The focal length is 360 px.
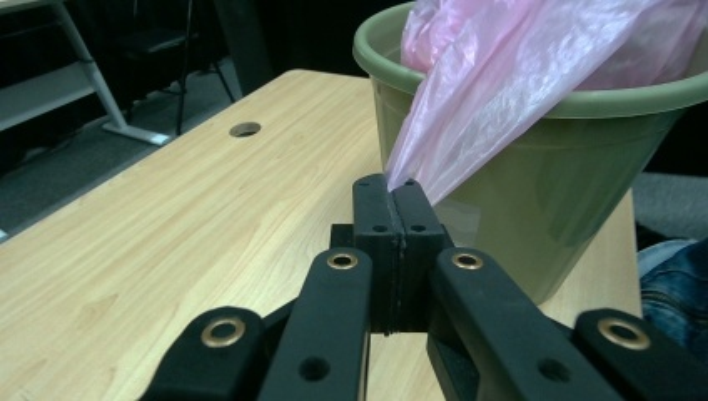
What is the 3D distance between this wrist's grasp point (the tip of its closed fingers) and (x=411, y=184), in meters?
0.015

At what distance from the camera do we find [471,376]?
0.222 ft

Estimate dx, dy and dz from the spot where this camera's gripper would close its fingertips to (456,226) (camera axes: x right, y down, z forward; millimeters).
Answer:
(57, 10, 121)

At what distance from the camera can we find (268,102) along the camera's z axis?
640 millimetres

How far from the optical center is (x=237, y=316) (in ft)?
0.200

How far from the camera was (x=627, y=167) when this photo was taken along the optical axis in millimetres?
191

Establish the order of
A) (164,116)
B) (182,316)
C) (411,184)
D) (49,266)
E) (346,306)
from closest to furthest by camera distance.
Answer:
(346,306)
(411,184)
(182,316)
(49,266)
(164,116)

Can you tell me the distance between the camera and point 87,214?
0.424 metres

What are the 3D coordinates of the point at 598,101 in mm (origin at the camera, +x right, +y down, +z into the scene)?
(103, -41, 150)

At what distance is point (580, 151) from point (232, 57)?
64.64 inches

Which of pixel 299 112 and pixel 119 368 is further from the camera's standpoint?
pixel 299 112

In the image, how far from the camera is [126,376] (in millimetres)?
270

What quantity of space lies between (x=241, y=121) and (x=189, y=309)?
357 millimetres

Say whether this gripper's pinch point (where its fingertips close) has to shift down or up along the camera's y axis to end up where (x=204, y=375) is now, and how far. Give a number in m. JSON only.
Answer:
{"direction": "down", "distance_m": 0.017}

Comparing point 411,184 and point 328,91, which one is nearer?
point 411,184

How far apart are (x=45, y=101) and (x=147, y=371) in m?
1.959

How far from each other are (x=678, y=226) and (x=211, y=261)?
4.941 ft

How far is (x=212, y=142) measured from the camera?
0.538 metres

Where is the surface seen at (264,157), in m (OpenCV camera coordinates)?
(-0.120, -0.058, 0.496)

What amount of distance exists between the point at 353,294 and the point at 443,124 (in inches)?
3.41

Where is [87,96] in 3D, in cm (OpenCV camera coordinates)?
(-145.5, -57.1, 197.0)

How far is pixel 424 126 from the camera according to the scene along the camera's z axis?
125mm

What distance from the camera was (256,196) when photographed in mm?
431

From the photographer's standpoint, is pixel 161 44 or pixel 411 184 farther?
pixel 161 44

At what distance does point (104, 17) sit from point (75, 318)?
7.274 ft

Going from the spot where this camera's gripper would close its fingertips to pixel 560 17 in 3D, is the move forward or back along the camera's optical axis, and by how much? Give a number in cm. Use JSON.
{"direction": "forward", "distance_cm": 2.2}

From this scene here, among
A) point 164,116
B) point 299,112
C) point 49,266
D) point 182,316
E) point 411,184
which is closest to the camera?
point 411,184
